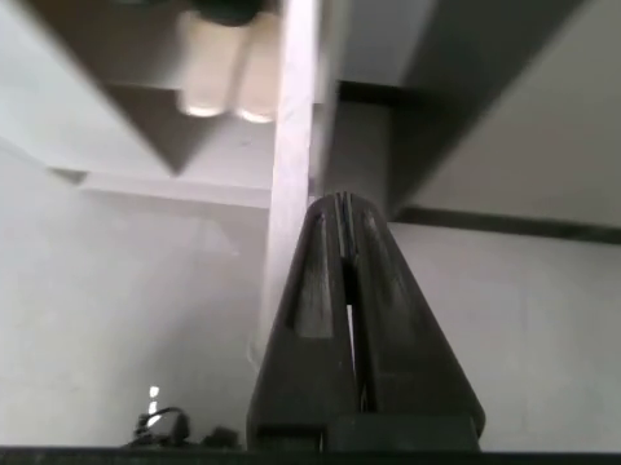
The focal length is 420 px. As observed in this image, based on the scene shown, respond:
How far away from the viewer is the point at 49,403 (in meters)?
0.987

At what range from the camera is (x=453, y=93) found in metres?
0.566

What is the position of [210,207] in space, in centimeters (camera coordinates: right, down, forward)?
(-24.0, -6.1, 102.6)

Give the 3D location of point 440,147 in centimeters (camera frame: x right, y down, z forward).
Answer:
(18.3, -11.9, 59.6)

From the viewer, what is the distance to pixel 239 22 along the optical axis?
0.413m

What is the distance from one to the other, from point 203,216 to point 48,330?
44.9cm

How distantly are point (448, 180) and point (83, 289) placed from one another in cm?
85.5

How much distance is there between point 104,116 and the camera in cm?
59.1

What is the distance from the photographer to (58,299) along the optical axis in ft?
3.295

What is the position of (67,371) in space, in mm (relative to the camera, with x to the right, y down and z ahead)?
(-565, 325, 993)

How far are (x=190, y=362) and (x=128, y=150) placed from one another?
52.4cm

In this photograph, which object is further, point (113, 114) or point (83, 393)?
point (83, 393)

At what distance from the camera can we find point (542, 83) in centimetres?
39.5

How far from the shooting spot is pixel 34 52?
17.46 inches

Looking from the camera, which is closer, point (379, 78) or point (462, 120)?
point (462, 120)

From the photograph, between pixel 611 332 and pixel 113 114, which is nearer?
pixel 113 114

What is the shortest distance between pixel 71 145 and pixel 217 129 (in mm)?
276

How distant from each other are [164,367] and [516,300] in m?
0.844

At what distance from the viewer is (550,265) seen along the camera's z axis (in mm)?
1017

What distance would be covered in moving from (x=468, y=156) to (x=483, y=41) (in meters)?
0.144

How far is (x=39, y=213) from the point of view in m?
1.022
